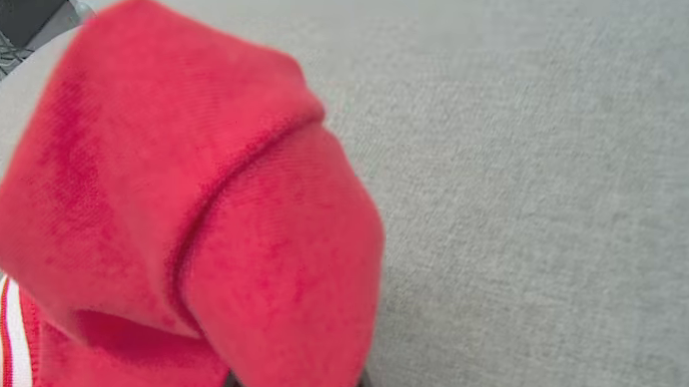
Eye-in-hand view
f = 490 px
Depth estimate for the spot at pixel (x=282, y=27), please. about 14.2 inches
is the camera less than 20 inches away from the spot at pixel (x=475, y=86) yes
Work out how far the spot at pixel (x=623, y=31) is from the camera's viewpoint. about 10.0 inches
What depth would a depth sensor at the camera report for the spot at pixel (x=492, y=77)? about 10.0 inches
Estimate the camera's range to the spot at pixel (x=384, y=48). about 11.9 inches
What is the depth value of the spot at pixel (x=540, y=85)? about 9.5 inches
